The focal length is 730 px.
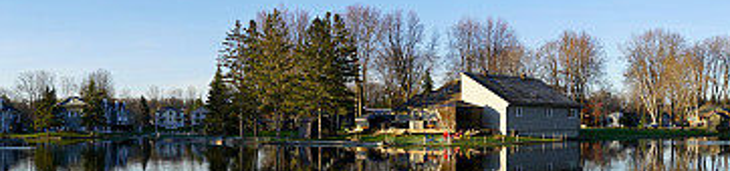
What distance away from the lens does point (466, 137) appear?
53.9 meters

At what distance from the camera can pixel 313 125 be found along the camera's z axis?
68.8 m

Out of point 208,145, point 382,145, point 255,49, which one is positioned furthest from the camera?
point 255,49

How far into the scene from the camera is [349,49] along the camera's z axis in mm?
68466

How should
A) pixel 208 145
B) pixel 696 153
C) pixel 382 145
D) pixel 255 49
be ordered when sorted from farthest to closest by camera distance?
pixel 255 49 → pixel 208 145 → pixel 382 145 → pixel 696 153

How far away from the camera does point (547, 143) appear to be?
53.0 meters

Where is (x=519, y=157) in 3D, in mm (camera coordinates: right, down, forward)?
(7981, 3757, 37169)

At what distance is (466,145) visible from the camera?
47.4 m

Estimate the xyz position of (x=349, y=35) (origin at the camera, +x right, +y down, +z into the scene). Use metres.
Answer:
(-1.14, -4.85, 73.14)

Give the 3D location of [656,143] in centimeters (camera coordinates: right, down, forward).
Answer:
(2287, 458, 5462)

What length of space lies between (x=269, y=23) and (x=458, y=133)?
72.5 feet

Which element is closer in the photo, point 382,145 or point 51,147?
point 382,145

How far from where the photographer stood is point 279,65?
65.4 meters

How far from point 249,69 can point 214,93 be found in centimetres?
854

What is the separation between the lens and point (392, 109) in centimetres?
7546

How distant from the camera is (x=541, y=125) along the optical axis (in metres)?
61.0

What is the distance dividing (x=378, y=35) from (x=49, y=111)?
116 feet

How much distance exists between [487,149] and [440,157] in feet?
25.8

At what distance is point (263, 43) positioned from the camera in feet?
222

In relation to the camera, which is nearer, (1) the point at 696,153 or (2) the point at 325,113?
(1) the point at 696,153

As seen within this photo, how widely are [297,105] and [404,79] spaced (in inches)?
807

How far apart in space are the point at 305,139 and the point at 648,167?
3667 centimetres
